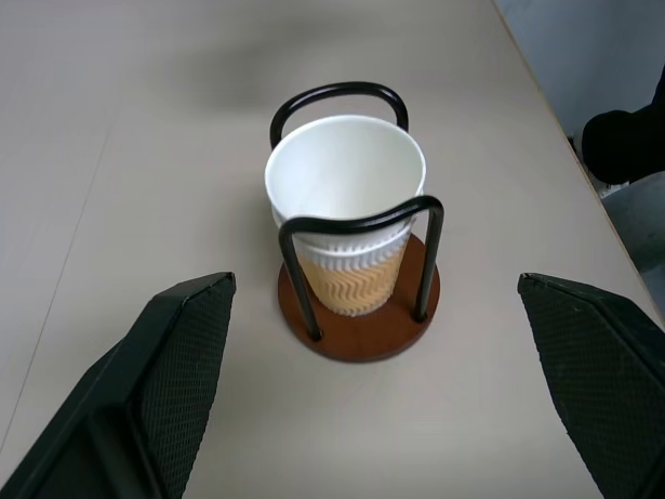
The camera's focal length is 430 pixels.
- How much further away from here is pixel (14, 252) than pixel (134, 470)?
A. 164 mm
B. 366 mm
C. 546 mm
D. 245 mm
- D
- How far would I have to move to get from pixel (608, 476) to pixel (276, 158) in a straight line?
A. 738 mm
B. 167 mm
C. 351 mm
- B
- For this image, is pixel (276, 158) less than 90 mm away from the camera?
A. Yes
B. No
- B
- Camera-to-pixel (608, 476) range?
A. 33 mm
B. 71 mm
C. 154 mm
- B
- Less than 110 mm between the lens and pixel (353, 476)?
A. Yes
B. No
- B
